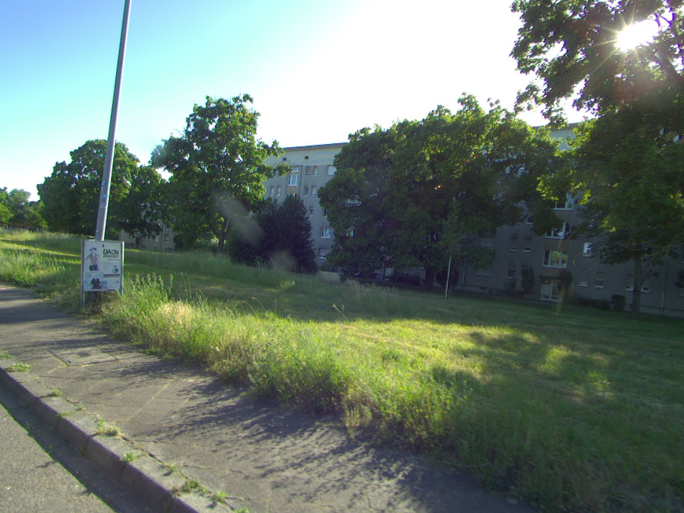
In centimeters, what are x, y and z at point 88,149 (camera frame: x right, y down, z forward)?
(-3860, -1559, 6357)

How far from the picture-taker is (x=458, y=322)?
40.6 feet

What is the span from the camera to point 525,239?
139ft

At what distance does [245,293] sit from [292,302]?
2077 mm

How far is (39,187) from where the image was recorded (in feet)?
208

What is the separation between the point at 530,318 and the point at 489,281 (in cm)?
2735

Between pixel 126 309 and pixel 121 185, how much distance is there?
64.8m

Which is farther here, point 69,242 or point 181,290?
point 69,242

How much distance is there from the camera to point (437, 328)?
10279 millimetres

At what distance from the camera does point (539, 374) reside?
21.2 ft

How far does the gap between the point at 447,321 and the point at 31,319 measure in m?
10.0

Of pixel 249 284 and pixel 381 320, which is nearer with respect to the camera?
pixel 381 320

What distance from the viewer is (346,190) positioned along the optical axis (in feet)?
96.1

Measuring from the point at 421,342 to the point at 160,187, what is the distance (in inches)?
2661

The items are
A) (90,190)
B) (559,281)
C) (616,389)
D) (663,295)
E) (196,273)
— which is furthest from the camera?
(90,190)

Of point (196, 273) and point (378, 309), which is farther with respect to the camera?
point (196, 273)

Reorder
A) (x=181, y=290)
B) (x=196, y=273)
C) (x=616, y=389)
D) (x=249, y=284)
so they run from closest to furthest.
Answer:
(x=616, y=389) < (x=181, y=290) < (x=249, y=284) < (x=196, y=273)

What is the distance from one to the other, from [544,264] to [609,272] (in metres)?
5.33

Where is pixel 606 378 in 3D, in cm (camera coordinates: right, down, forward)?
(387, 172, 623)

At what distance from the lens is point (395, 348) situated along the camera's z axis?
23.0ft

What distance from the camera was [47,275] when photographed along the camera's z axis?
11535 millimetres

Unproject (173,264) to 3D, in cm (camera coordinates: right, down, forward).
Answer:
(-871, 40, 2160)

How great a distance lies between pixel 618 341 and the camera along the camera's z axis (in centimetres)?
1150
